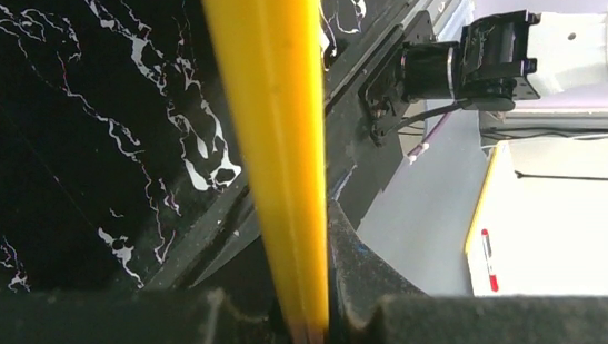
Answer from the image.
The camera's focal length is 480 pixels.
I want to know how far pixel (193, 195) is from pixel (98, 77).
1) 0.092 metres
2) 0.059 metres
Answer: 1) 0.092 metres
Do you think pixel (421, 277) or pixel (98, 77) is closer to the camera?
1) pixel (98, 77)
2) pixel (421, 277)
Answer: 1) pixel (98, 77)
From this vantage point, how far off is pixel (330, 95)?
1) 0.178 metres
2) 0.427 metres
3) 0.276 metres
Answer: 2) 0.427 metres
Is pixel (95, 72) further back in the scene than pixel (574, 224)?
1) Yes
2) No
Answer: 2) No
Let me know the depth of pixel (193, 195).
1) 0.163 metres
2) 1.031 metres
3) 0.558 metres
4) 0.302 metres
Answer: 4) 0.302 metres
